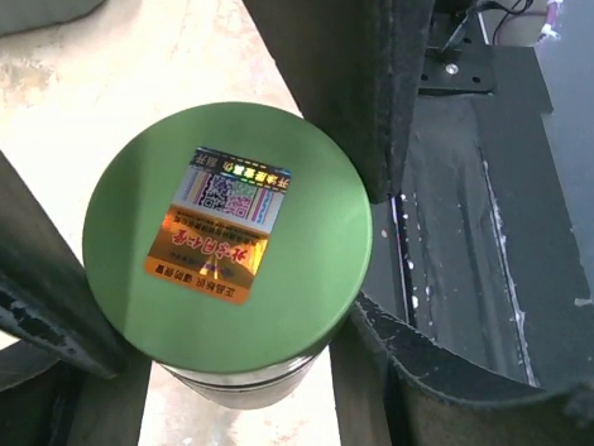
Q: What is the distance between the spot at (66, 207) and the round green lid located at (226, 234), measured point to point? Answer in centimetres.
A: Estimated: 26.3 centimetres.
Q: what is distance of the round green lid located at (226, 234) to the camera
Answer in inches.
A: The round green lid located at (226, 234) sits about 3.3 inches away.
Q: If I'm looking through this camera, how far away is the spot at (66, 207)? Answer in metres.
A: The depth is 0.308 metres.
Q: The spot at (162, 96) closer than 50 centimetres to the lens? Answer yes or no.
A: yes
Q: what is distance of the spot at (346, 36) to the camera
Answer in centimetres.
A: Roughly 6.6 centimetres.
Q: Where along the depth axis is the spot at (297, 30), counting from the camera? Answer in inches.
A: Estimated at 3.0 inches.
